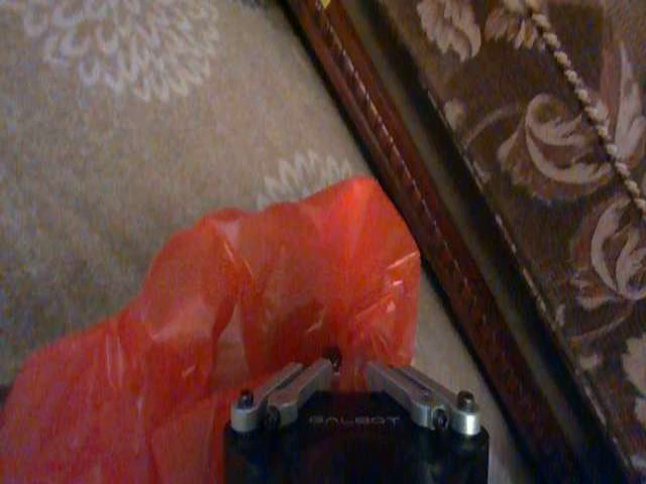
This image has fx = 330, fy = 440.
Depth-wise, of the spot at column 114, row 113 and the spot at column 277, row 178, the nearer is the spot at column 114, row 113.
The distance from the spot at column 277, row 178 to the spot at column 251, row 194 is 6.6 cm.
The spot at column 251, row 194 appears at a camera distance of 59.1 cm.
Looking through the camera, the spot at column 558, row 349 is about 58.3 cm away.
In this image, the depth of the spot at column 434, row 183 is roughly 67.4 cm.
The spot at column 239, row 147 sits 60.1 cm from the camera.
